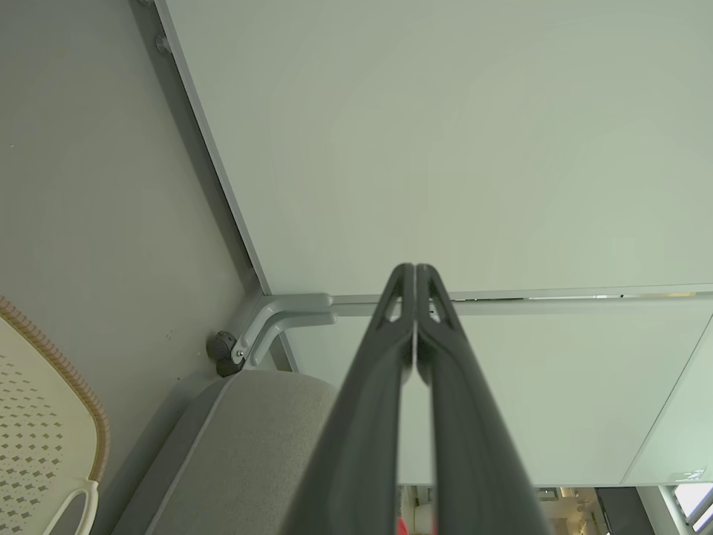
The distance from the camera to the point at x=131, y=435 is 0.658 meters.
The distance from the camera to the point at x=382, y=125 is 0.683 meters.
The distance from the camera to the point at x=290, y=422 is 0.643 meters.
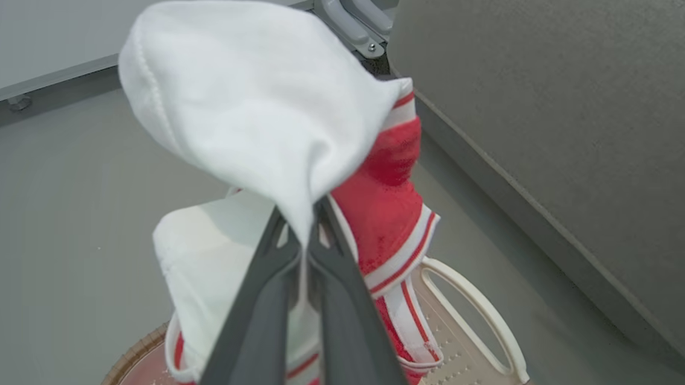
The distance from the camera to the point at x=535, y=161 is 0.400 meters.
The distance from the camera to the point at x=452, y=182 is 0.582 meters.
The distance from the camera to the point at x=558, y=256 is 0.444 meters.
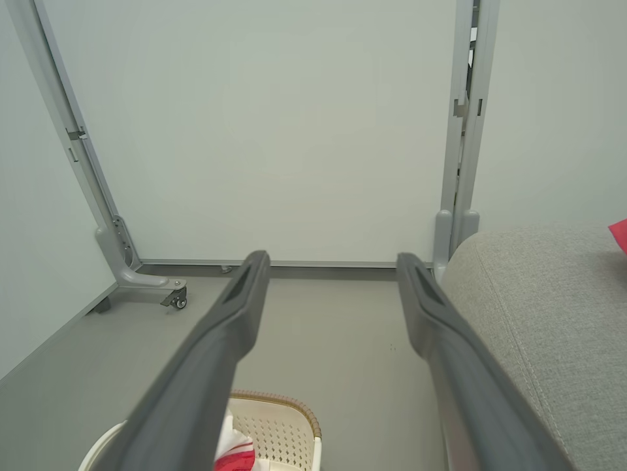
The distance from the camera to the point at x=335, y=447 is 0.558 meters.
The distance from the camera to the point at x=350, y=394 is 0.646 meters.
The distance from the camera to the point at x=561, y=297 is 0.328 meters.
